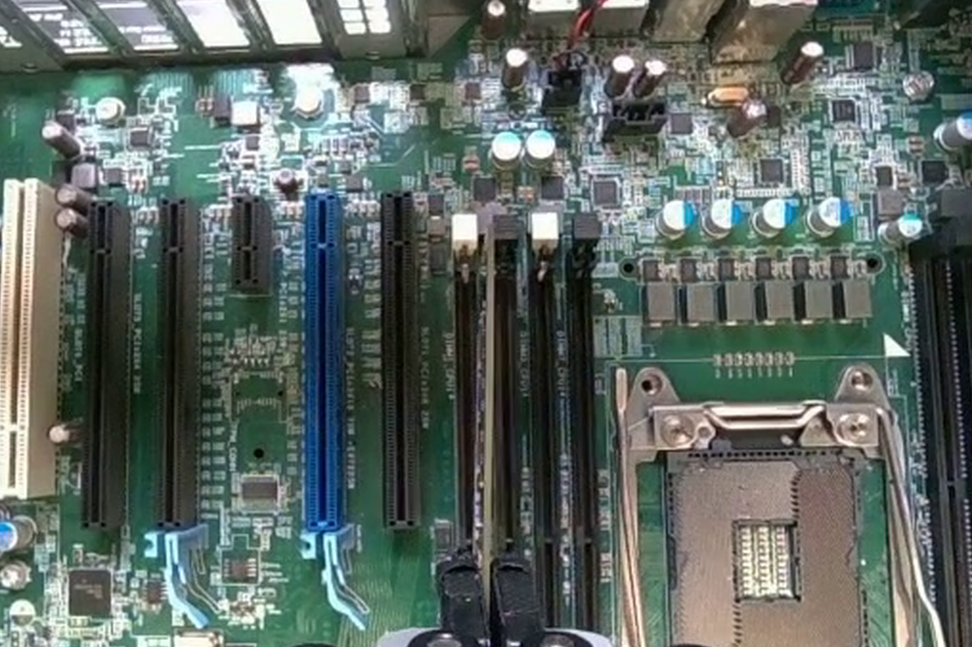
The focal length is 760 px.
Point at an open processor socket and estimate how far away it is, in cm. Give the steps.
Pixel: (764, 540)
Opposite edges: (618, 546), (914, 541)
Apparent size = sqrt((914 - 618)**2 + (546 - 541)**2) = 296 px
True size ~ 7.6 cm
Distance from the camera = focal length * true size / apparent size = 760 * 7.6 / 296 = 19.5 cm
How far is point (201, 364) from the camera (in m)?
0.211
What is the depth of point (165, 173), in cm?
21.6
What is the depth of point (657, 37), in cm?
20.9
